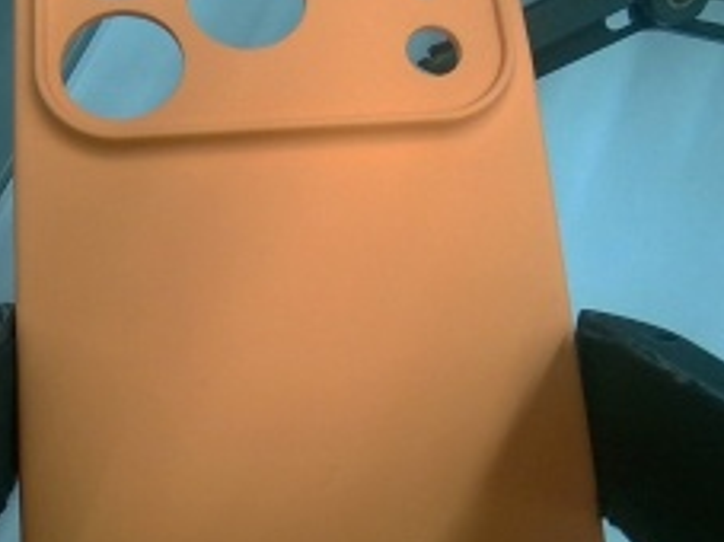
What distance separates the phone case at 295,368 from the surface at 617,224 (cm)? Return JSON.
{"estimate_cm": 14.7}
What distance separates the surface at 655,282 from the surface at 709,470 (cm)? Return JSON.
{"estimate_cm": 13.8}
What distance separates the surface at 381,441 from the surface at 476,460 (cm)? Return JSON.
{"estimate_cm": 1.2}
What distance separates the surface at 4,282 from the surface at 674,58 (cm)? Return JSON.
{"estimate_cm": 20.6}
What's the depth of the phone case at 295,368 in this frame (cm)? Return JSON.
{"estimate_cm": 8.7}
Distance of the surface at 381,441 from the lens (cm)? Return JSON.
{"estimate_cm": 8.8}
